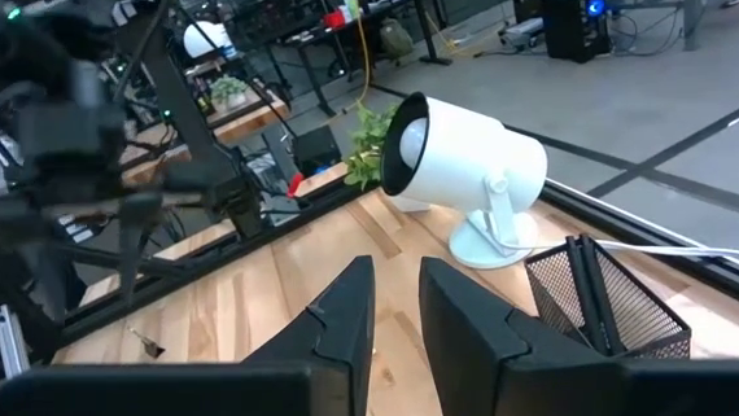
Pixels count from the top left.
[request] which of pixel (591,43) and pixel (695,135) does the camera see from farther away
[reply] Pixel (591,43)
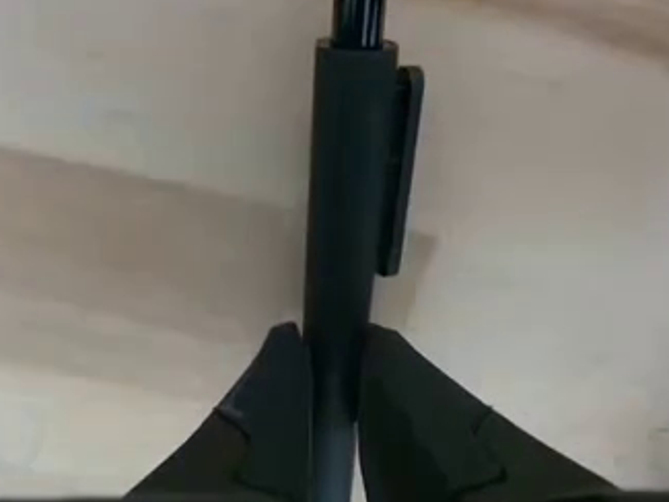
[request] which of the black pen @ (346,171) and pixel (231,490) does the camera see from farther away
[reply] The black pen @ (346,171)
